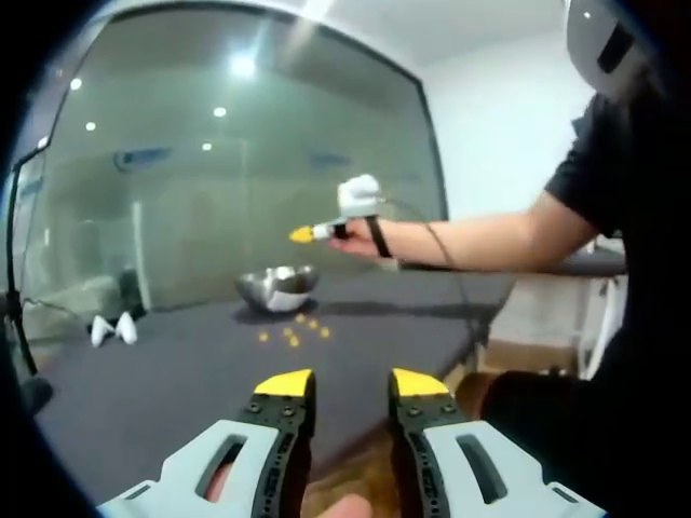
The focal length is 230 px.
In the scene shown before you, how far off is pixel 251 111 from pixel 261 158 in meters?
0.23

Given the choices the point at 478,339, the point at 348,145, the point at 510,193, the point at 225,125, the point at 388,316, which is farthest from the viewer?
the point at 510,193

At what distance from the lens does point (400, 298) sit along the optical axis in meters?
0.53

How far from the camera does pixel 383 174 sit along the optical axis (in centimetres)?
120.2

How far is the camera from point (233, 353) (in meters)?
0.30

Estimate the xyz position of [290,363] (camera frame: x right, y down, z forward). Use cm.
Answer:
(-8.1, 13.2, 27.2)

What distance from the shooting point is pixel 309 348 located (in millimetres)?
314

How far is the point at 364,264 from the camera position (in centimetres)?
114.3

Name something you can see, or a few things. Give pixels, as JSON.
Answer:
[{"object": "dark tabletop", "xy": [162, 389]}]

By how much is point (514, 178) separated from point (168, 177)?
1812 mm

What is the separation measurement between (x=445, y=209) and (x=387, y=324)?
4.866 ft

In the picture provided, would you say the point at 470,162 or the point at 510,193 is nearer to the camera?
the point at 510,193

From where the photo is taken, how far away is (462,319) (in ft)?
1.14

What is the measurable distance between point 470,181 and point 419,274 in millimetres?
1069

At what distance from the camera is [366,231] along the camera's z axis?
1.339 ft

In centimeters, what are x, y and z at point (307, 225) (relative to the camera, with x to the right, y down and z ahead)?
(-19.0, -15.7, 93.4)

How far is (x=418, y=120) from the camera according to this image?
141.6cm

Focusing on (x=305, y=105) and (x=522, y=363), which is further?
(x=522, y=363)
